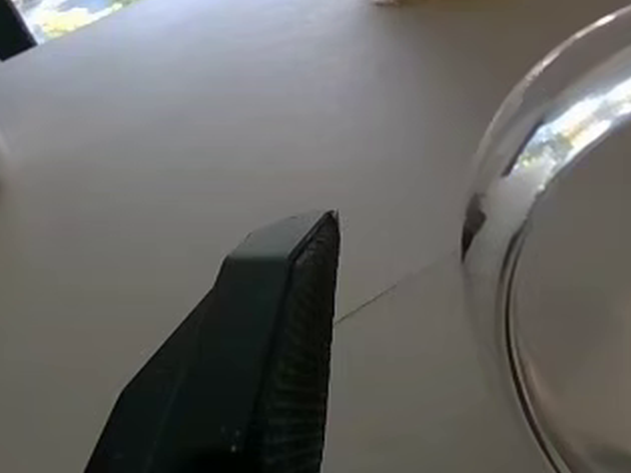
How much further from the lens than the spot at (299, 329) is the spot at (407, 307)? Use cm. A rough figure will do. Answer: 8 centimetres
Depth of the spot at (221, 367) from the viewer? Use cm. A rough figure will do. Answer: 7 centimetres
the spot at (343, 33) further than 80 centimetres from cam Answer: no
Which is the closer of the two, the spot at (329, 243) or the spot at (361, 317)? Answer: the spot at (329, 243)
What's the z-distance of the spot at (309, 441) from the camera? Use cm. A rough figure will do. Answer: 8 centimetres
